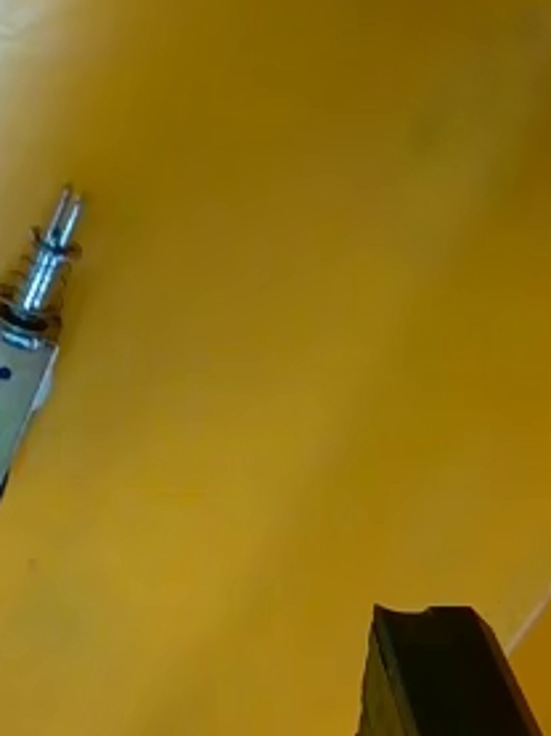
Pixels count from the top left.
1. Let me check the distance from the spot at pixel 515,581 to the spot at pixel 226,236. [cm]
Around 8.9 centimeters.
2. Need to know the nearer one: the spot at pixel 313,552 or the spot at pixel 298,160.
The spot at pixel 298,160.
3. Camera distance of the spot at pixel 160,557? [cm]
Around 20.4 centimeters.
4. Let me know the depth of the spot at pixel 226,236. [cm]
Around 17.7 centimeters.
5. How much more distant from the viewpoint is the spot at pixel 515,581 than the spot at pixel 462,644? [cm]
Around 11.2 centimeters.
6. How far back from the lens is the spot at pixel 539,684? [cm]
Around 21.9 centimeters.
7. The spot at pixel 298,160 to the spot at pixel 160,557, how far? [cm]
Around 8.0 centimeters.
